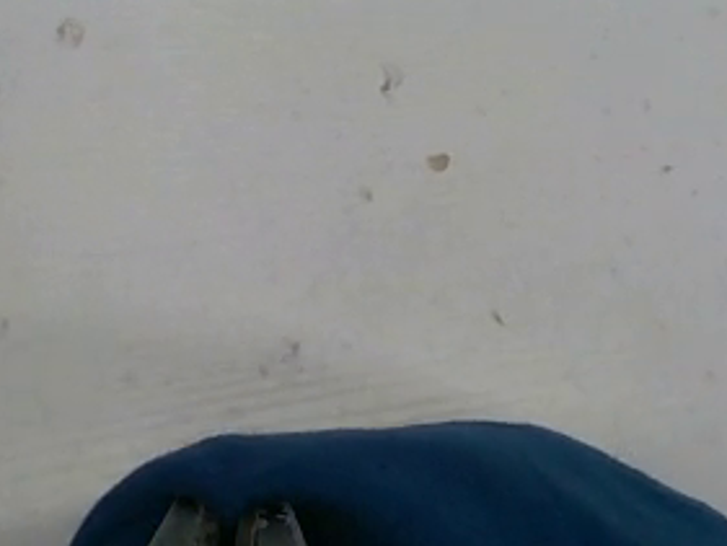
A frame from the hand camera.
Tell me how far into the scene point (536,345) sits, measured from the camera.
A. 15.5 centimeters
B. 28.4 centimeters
B
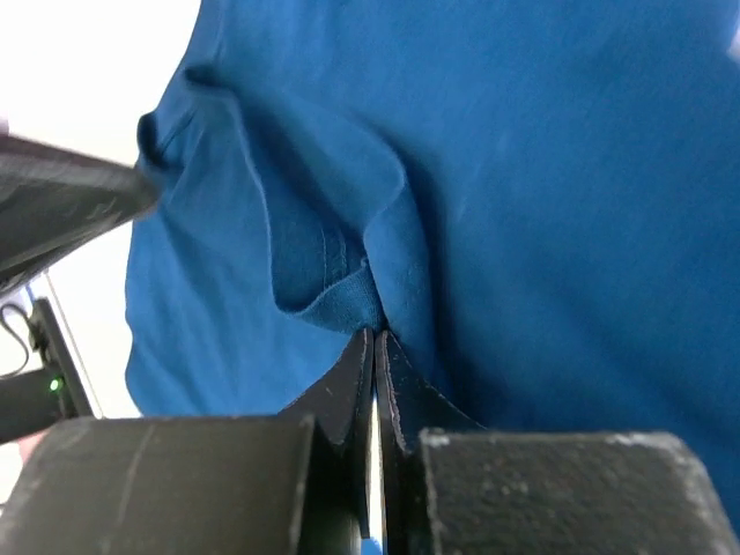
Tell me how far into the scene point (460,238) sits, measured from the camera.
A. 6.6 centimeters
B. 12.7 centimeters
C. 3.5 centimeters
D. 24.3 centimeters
B
